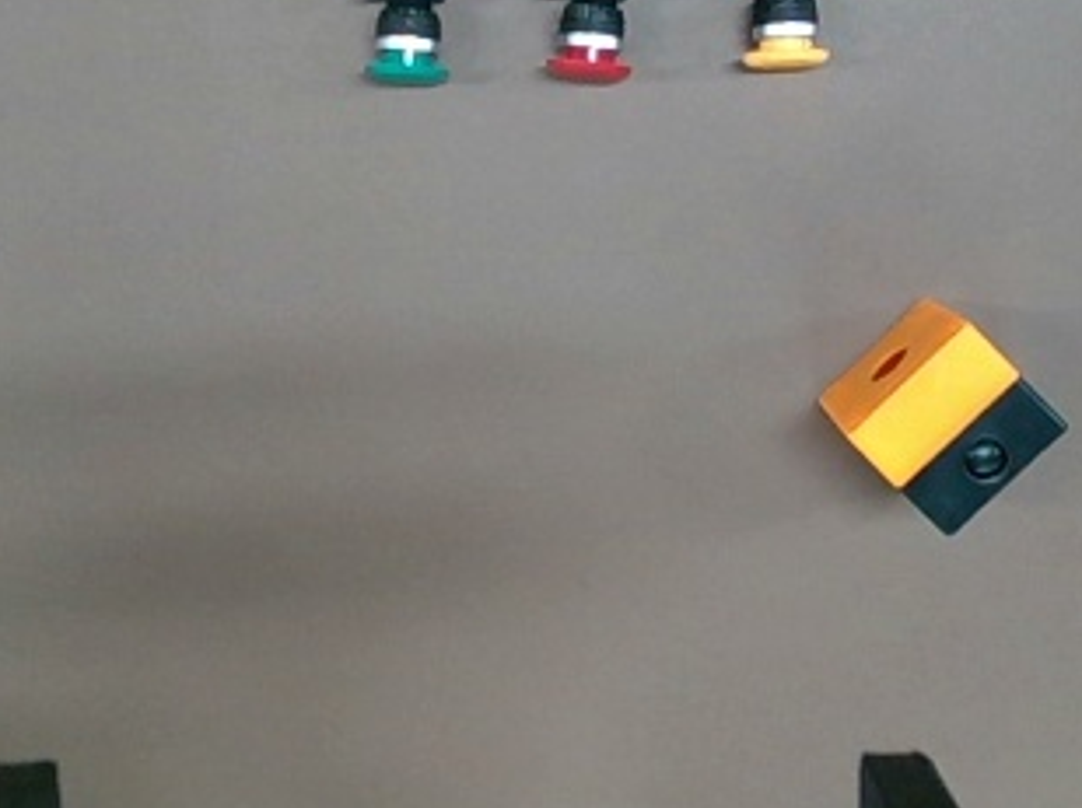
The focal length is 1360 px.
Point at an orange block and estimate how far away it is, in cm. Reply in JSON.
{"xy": [929, 372], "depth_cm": 57.5}
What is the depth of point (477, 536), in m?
0.669
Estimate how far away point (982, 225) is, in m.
0.643
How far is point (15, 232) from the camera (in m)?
0.651
